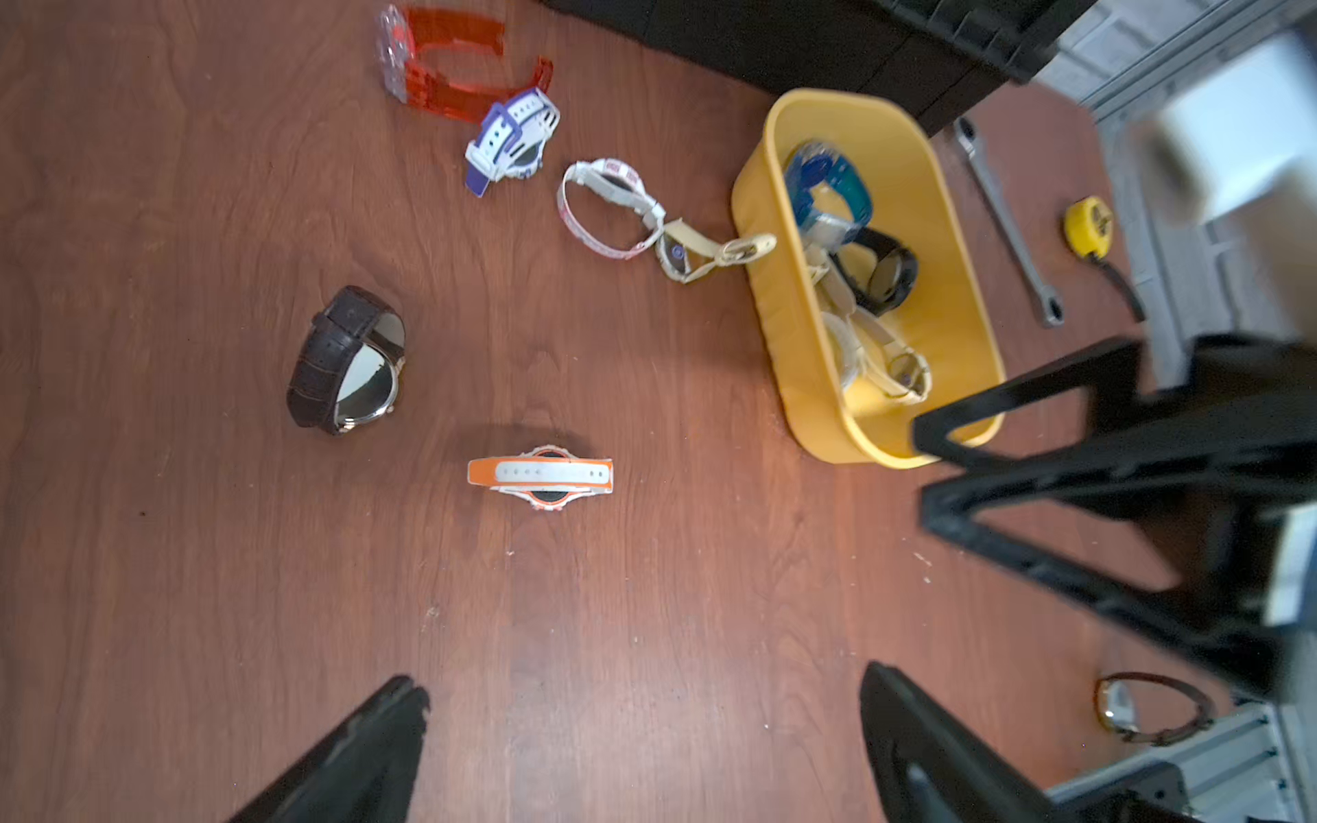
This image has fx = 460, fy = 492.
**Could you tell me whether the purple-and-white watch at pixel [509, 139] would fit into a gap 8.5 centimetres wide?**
Yes.

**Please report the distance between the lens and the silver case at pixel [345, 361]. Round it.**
19 centimetres or so.

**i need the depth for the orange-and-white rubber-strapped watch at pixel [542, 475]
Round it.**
Depth: 23 centimetres.

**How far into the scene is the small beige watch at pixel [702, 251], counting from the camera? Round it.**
About 31 centimetres.

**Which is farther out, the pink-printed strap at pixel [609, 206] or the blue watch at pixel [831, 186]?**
The blue watch is further away.

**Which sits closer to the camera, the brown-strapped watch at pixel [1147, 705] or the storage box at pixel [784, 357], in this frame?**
Closer: the storage box

